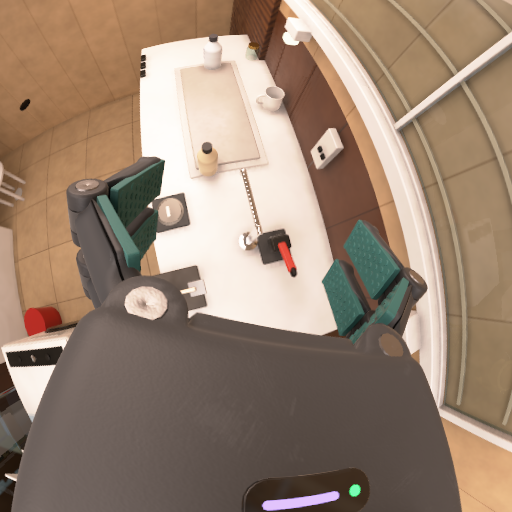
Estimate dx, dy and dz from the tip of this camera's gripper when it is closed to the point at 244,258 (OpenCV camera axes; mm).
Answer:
(-43, 25, 749)

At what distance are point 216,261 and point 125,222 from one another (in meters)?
0.784

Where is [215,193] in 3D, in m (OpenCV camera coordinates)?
(-0.159, -0.245, 0.878)

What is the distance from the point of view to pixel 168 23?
1059 millimetres

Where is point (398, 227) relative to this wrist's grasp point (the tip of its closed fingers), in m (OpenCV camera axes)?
(0.378, -0.060, 0.402)

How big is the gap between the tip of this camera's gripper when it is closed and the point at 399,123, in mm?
516

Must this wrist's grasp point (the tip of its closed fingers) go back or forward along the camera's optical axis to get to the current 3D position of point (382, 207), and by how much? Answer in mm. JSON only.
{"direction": "forward", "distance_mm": 445}

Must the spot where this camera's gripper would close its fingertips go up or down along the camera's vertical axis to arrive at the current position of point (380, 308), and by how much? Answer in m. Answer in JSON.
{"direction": "down", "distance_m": 0.036}

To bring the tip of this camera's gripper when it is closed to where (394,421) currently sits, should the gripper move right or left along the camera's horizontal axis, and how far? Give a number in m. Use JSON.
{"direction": "right", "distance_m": 0.026}

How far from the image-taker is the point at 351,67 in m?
0.434

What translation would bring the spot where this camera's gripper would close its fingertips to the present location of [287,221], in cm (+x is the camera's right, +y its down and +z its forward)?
(12.7, -12.3, 78.8)

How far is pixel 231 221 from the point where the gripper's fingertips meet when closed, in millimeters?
766

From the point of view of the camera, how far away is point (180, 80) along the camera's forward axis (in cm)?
88.0

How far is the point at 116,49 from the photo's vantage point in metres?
1.110

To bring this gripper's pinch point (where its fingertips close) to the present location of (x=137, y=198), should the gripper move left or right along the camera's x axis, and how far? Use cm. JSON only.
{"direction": "left", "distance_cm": 4.8}

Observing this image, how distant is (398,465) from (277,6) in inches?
51.19

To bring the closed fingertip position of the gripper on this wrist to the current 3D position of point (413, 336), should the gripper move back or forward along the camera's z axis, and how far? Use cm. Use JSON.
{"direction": "forward", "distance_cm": 31.4}

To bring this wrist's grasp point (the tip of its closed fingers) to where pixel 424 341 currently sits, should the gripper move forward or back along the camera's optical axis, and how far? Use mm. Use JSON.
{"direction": "forward", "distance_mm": 305}

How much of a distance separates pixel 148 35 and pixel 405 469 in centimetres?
229.5

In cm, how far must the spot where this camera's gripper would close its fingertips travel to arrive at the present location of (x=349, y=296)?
6.5
